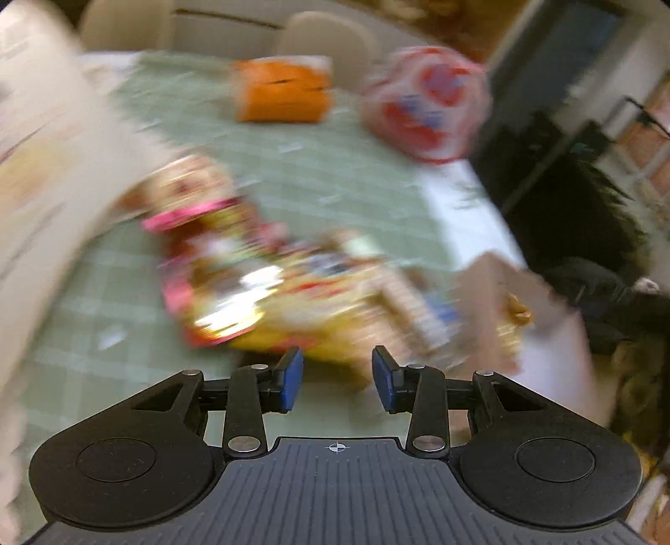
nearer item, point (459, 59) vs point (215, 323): point (215, 323)
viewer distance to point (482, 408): 3.0 inches
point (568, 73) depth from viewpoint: 62.9 inches
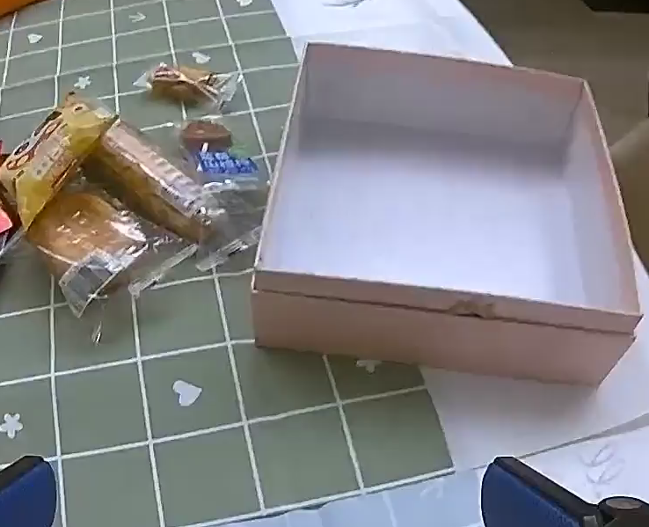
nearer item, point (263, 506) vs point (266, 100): point (263, 506)
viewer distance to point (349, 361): 14.1 inches
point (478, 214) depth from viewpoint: 16.9 inches
